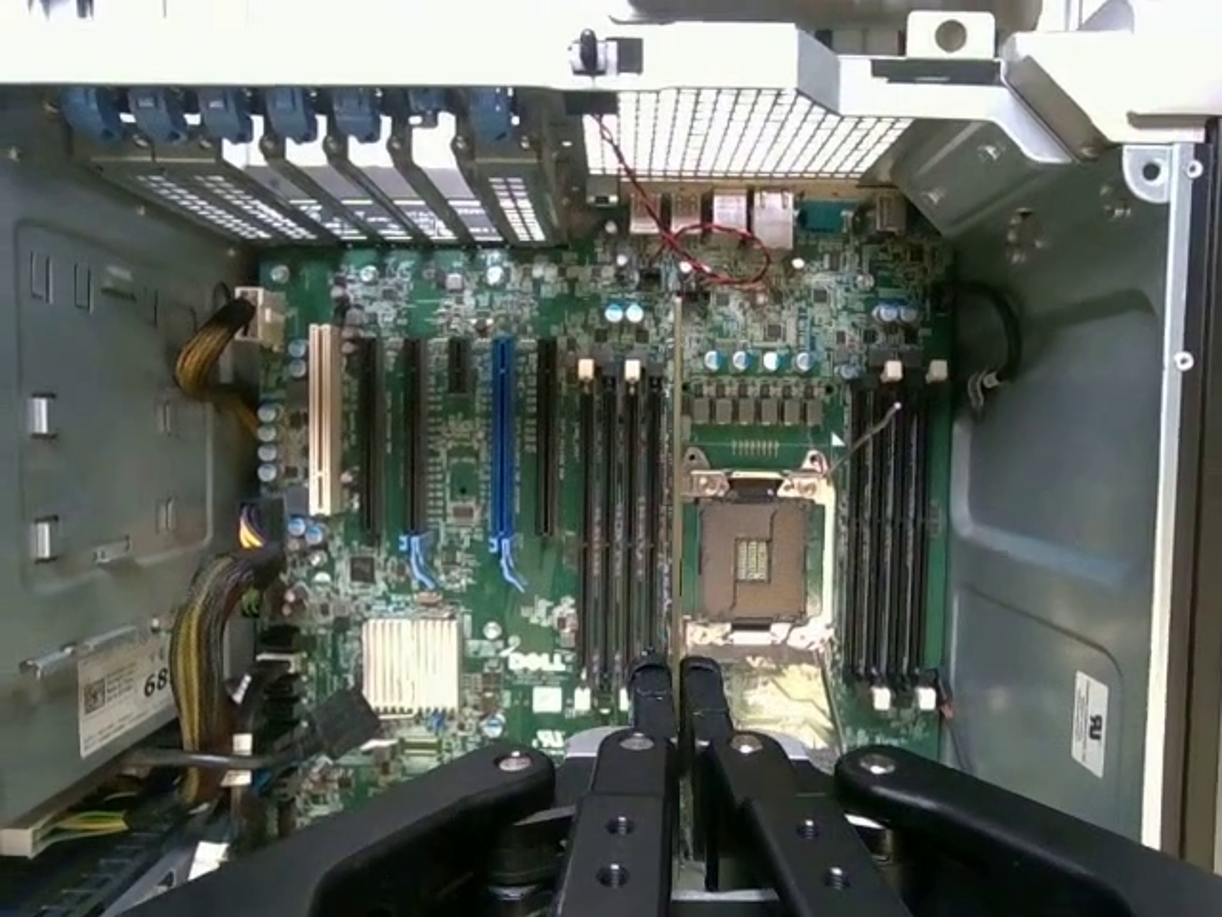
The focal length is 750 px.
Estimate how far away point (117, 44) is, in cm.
19.5
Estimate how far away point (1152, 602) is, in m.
0.202
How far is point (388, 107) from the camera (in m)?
0.231
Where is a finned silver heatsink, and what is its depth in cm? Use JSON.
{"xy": [411, 665], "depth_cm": 34.6}
